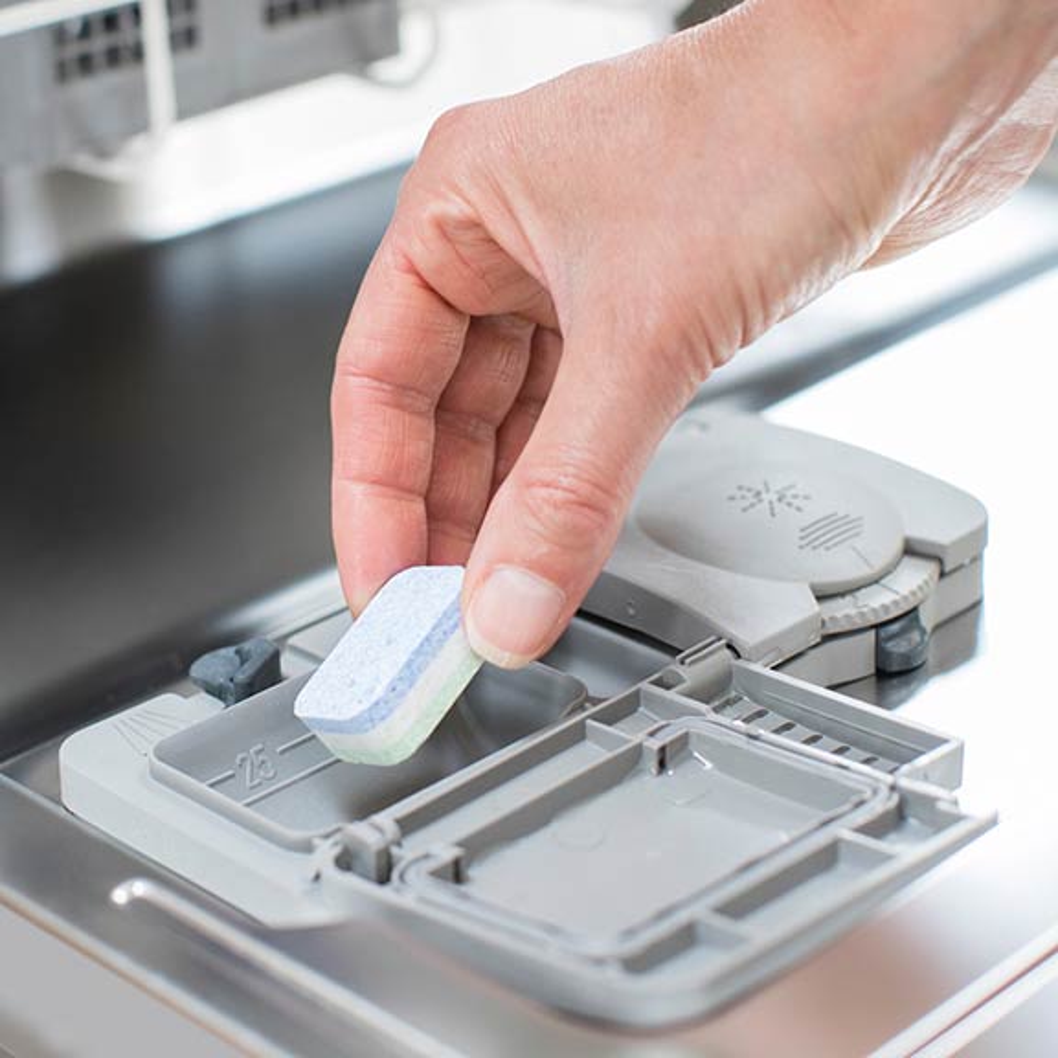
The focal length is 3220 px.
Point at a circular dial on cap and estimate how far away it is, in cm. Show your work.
Position in the image: (776, 524)
Edges: (640, 502), (902, 542)
Size in pixels = √((902 - 640)² + (542 - 502)²) = 265 px
Actual size ≈ 4.4 cm
Distance = focal length × actual size / size in pixels = 3220 × 4.4 / 265 = 53.5 cm
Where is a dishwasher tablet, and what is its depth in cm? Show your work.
Position in the image: (393, 671)
Edges: (337, 755), (461, 568)
Size in pixels = √((461 - 337)² + (755 - 568)²) = 224 px
Actual size ≈ 3.2 cm
Distance = focal length × actual size / size in pixels = 3220 × 3.2 / 224 = 46.0 cm
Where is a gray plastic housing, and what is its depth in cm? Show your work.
Position in the image: (553, 823)
Edges: (68, 801), (979, 831)
Size in pixels = √((979 - 68)² + (831 - 801)²) = 911 px
Actual size ≈ 12.8 cm
Distance = focal length × actual size / size in pixels = 3220 × 12.8 / 911 = 45.2 cm
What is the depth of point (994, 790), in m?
0.49
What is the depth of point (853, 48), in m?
0.48
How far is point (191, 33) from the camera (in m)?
0.64
